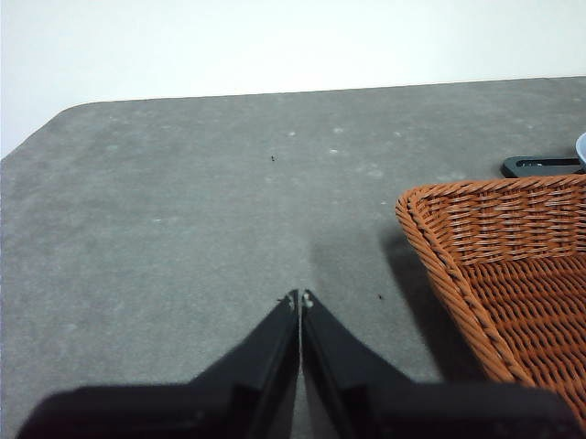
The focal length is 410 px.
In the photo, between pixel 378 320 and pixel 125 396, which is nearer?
pixel 125 396

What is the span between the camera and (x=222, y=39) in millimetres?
667

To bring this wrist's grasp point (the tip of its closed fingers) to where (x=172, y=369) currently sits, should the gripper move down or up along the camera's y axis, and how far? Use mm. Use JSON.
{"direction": "down", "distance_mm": 64}

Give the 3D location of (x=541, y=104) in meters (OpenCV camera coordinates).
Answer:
(0.365, -0.175, 0.631)

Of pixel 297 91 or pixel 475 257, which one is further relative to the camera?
pixel 297 91

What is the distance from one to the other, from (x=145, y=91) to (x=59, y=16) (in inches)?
6.10

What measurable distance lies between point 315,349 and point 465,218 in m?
0.25

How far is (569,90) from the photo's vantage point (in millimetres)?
687

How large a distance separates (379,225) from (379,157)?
0.476 ft

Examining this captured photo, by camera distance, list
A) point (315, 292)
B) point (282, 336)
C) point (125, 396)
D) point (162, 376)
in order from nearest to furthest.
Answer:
1. point (125, 396)
2. point (282, 336)
3. point (162, 376)
4. point (315, 292)

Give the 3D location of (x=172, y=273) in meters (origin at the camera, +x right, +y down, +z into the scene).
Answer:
(-0.101, 0.042, 0.329)

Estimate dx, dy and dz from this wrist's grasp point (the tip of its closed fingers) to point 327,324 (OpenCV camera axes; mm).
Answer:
(7, -1, -28)

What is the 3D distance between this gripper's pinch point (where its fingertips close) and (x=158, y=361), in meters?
0.17

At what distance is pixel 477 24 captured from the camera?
2.263 ft

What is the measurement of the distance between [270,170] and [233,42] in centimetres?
30.9

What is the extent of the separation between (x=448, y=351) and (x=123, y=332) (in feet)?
0.69

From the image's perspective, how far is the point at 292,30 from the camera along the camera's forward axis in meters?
0.67

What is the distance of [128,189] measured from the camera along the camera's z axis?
444 millimetres

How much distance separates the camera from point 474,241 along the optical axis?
312mm

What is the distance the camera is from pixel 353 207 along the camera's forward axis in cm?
40.5

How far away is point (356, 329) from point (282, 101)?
495 mm

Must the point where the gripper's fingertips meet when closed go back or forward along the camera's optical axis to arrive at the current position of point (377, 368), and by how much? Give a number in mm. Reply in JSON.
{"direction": "back", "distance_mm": 49}

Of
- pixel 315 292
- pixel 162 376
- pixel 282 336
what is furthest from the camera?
pixel 315 292

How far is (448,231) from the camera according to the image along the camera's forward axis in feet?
1.01

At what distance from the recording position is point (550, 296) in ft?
0.93

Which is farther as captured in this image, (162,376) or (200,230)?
(200,230)

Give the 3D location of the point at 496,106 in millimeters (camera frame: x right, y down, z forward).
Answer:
(298, -172, 633)
